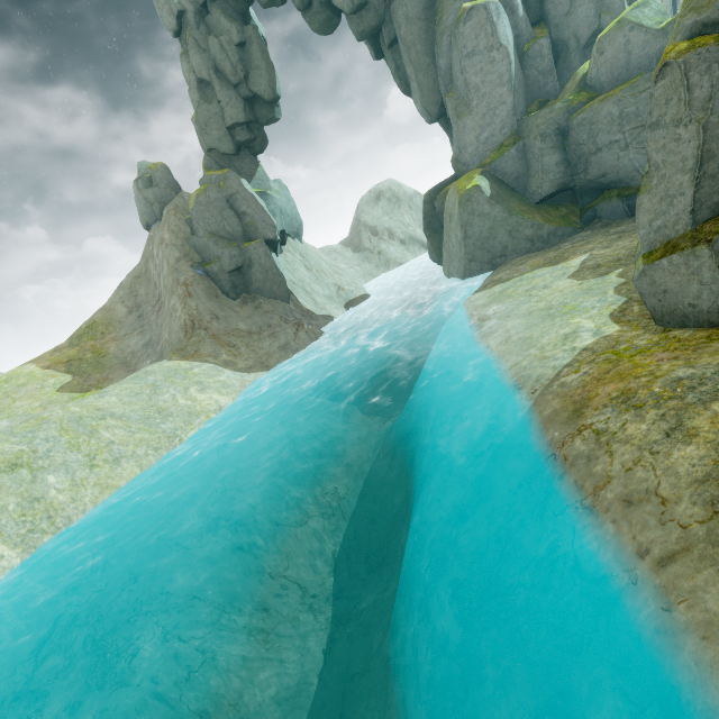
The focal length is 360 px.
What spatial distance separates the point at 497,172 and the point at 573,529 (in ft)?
74.1

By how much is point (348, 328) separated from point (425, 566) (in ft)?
79.1

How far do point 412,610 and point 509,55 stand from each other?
90.7 ft

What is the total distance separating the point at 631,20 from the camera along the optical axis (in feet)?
54.4

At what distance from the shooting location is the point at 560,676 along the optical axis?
4375 millimetres

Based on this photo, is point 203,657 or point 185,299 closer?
point 203,657

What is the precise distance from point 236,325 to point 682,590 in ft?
86.6

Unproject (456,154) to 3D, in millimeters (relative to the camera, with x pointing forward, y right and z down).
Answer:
(24109, 6517, -13750)

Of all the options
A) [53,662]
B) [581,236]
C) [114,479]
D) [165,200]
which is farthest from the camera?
[165,200]

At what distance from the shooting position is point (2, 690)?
927 cm

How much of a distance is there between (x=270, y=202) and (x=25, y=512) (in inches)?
1053

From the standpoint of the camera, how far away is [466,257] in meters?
22.7

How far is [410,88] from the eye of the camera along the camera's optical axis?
27.6 metres

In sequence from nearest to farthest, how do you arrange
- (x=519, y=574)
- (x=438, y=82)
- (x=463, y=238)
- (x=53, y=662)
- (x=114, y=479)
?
1. (x=519, y=574)
2. (x=53, y=662)
3. (x=114, y=479)
4. (x=463, y=238)
5. (x=438, y=82)

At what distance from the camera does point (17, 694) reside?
30.0 ft

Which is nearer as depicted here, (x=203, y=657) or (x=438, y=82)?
(x=203, y=657)

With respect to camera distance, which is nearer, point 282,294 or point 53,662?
point 53,662

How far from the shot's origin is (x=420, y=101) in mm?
26375

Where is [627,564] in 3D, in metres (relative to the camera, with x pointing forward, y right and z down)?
(4.25, 3.17, 2.42)

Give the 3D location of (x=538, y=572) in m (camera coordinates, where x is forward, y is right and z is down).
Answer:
(5.29, 2.64, 3.13)

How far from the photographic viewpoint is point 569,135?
64.4 feet

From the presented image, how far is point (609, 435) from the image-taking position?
216 inches

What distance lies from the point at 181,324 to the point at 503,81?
25.7 meters
